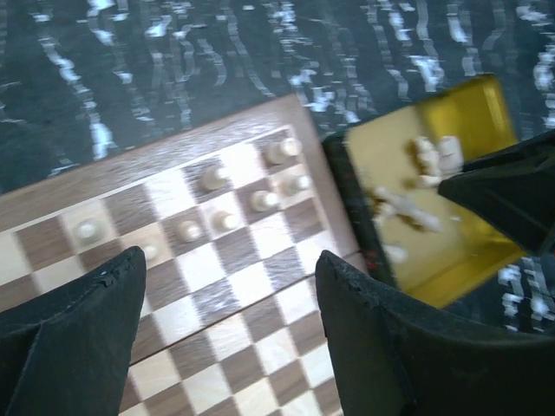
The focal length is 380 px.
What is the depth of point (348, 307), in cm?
10.5
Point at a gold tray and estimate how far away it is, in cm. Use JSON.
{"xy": [457, 257], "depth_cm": 37.6}
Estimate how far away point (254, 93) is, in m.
0.322
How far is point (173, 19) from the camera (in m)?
0.303
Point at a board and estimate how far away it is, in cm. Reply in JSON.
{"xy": [3, 249], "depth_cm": 24.6}
